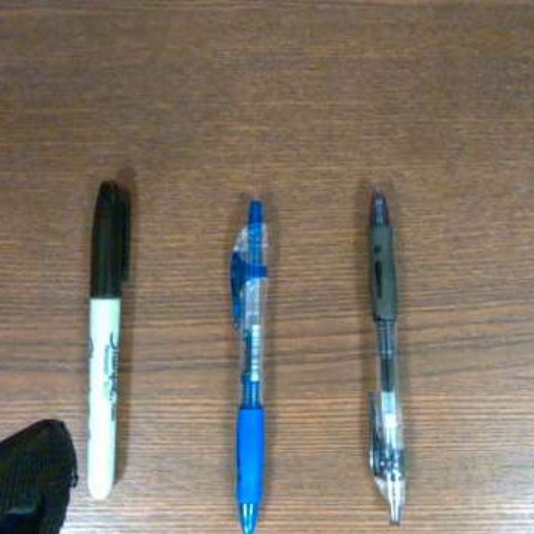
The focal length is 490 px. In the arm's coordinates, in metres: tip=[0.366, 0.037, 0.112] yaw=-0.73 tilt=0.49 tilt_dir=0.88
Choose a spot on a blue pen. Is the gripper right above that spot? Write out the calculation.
Blue pen: at (248, 256)
Going straight down, the gripper lands at: (318, 358)
Offset right in the image ~ -0.029 m
Offset up in the image ~ 0.045 m
Image right, in the arm's axes = (cos(yaw), sin(yaw)) = (cos(-0.73), sin(-0.73)) = (0.745, -0.667)
Image up, in the arm's axes = (-sin(yaw), cos(yaw)) = (0.667, 0.745)
Move = offset right * image right + offset up * image up = -0.029 * (0.745, -0.667) + 0.045 * (0.667, 0.745) = (0.008, 0.053) m
New position = tip + move = (0.366, 0.037) + (0.008, 0.053) = (0.374, 0.090) m
Distance to move = sqrt(0.008**2 + 0.053**2) = 0.054 m
Lined up (within 0.02 m)? 0.054 >= 0.02, so no
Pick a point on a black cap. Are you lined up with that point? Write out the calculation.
Black cap: at (112, 212)
Going straight down, the gripper lands at: (318, 358)
Offset right in the image ~ -0.089 m
Offset up in the image ~ 0.063 m
Image right, in the arm's axes = (cos(yaw), sin(yaw)) = (cos(-0.73), sin(-0.73)) = (0.745, -0.667)
Image up, in the arm's axes = (-sin(yaw), cos(yaw)) = (0.667, 0.745)
Move = offset right * image right + offset up * image up = -0.089 * (0.745, -0.667) + 0.063 * (0.667, 0.745) = (-0.024, 0.106) m
New position = tip + move = (0.366, 0.037) + (-0.024, 0.106) = (0.342, 0.143) m
Distance to move = sqrt((-0.024)**2 + 0.106**2) = 0.109 m
Lined up (within 0.02 m)? 0.109 >= 0.02, so no
